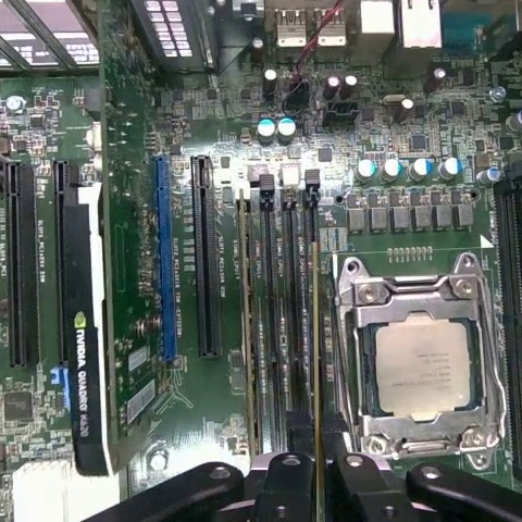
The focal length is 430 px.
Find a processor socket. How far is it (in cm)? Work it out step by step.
Pixel: (419, 363)
Opposite edges: (418, 277), (424, 456)
Size in pixels = √((424 - 418)² + (456 - 277)²) = 179 px
True size ≈ 8.3 cm
Distance from the camera = focal length · true size / size in pixels = 430 · 8.3 / 179 = 19.9 cm
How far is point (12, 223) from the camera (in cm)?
18.6
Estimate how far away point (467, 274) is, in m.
0.202
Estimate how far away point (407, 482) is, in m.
0.107
